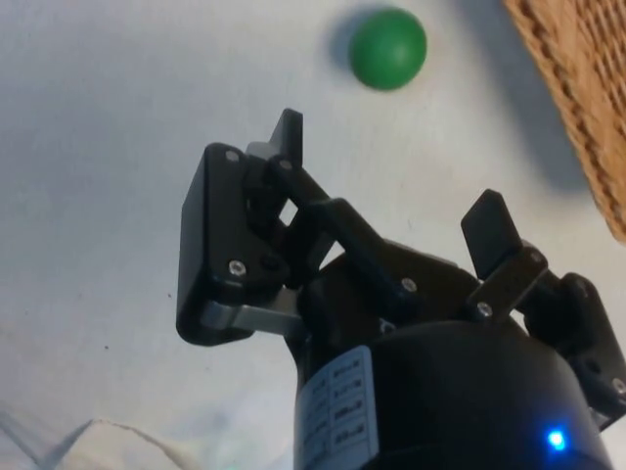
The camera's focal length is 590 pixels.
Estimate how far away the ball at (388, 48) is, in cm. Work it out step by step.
True span: about 4.4 cm
Edge pixels: (346, 48), (426, 48)
Span in the image = 426 - 346 = 80 px
Depth = focal length * true span / span in the image = 590 * 4.4 / 80 = 32.5 cm
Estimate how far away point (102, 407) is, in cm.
56.2
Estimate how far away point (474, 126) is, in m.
0.39
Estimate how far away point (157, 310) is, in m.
0.49
